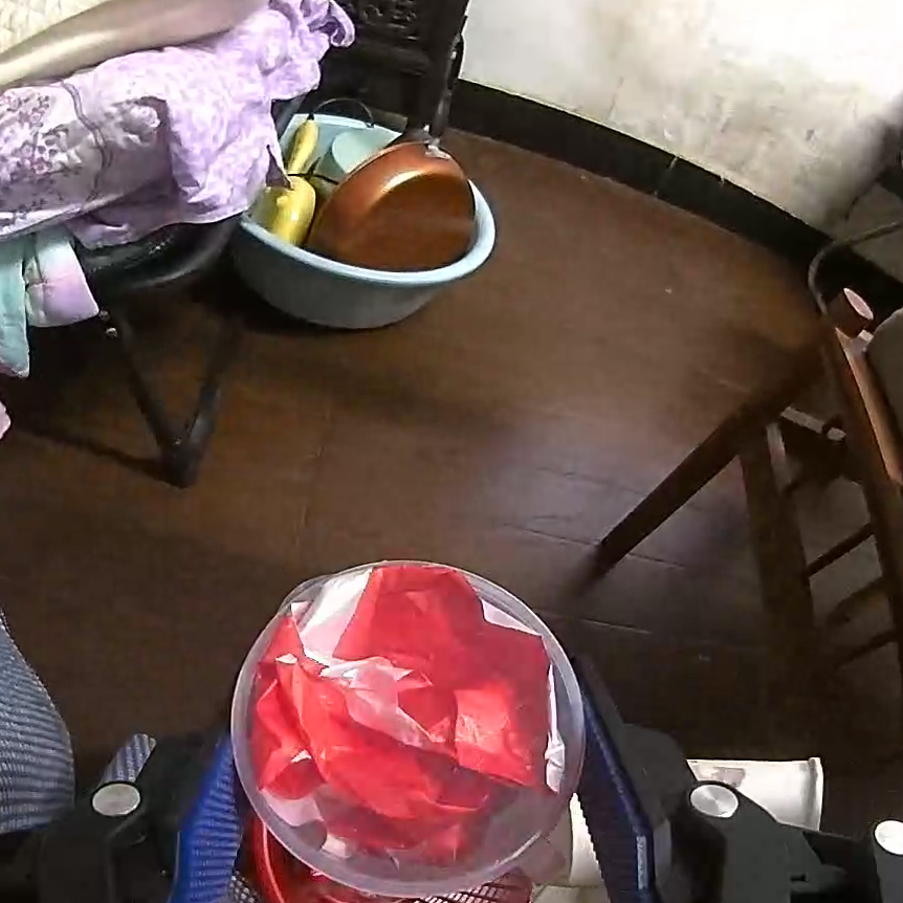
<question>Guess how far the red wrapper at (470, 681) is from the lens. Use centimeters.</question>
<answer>approximately 10.6cm</answer>
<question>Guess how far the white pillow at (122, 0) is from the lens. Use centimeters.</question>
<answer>approximately 29.1cm</answer>
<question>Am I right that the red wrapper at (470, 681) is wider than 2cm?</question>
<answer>yep</answer>
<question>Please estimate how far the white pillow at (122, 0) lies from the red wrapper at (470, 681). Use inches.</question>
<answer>approximately 18.1in</answer>
